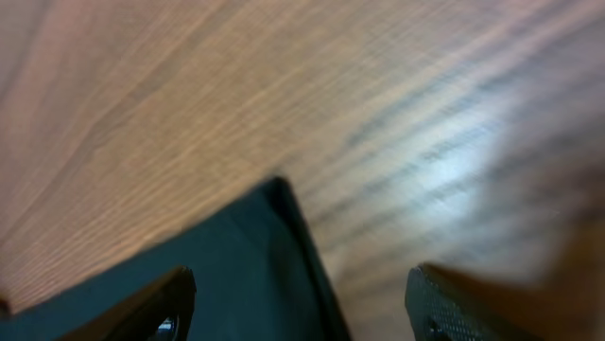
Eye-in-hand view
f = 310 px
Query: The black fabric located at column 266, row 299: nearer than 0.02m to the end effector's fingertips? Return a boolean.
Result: false
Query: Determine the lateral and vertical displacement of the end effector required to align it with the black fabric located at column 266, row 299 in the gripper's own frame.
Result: left by 0.015m; down by 0.036m
